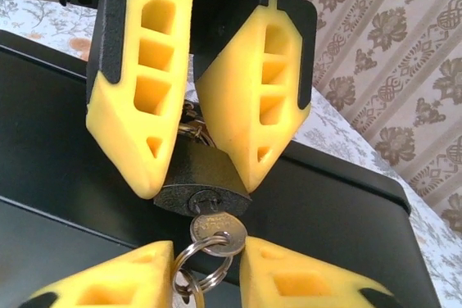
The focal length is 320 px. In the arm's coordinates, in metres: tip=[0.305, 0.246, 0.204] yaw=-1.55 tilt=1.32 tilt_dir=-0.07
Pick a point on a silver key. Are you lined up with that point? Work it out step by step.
Silver key: pixel (224, 224)
Spot straight below the gripper: (206, 255)
Error right in the image ≈ 0.002 m
Error up in the image ≈ 0.006 m
Image right, in the arm's axes = (cos(yaw), sin(yaw)) = (cos(-1.55), sin(-1.55)) = (0.021, -1.000)
Image up, in the arm's axes = (-sin(yaw), cos(yaw)) = (1.000, 0.021)
Move = error right × image right + error up × image up = 0.002 × (0.021, -1.000) + 0.006 × (1.000, 0.021) = (0.006, -0.002) m
Target = tip + move = (0.305, 0.246) + (0.006, -0.002) = (0.311, 0.244) m
Length of the move = √(0.006² + (-0.002)²) = 0.006 m
Lined up (within 0.02 m)? 0.006 < 0.02, so yes
